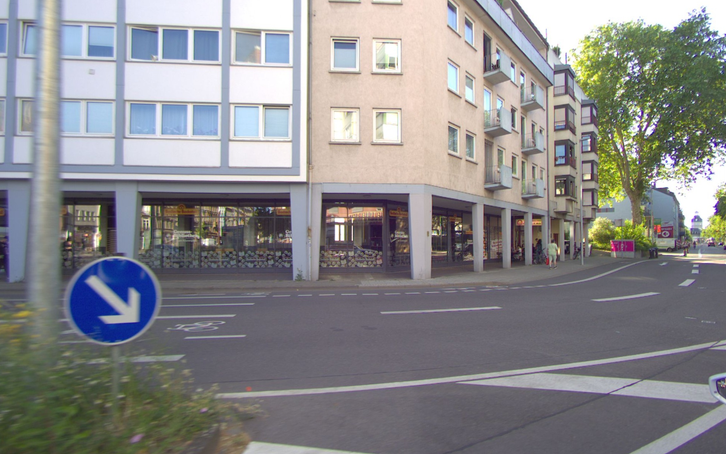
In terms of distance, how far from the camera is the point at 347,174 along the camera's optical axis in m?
15.0

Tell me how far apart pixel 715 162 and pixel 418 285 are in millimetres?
58080

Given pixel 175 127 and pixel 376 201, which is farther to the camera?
pixel 376 201

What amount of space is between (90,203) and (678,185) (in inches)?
2743

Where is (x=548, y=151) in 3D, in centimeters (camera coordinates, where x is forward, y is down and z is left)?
(2834, -550, -1410)

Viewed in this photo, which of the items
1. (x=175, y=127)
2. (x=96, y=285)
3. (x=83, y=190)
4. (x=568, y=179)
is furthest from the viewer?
(x=568, y=179)

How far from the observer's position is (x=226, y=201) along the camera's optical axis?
20.7m

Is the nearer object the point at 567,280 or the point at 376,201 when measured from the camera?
the point at 567,280

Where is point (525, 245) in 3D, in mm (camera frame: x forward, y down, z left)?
(24603, 1198, -10748)

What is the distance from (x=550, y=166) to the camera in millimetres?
28801

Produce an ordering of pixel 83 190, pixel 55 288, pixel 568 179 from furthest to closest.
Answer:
pixel 568 179 > pixel 83 190 > pixel 55 288

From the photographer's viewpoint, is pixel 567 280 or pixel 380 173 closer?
pixel 567 280

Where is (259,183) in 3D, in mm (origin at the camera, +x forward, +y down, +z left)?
(14807, -1648, 4112)

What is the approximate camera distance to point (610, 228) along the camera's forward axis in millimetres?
41725

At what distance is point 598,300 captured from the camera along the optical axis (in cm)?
850

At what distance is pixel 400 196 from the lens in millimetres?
19036

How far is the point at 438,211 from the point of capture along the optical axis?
25.2m

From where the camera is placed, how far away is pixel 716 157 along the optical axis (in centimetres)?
4832

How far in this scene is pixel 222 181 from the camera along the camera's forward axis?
14.7 meters

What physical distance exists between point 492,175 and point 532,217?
11.1 meters

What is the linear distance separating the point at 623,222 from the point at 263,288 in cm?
4330

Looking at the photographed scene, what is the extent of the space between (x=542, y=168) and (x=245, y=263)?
21926 mm

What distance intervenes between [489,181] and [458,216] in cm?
485
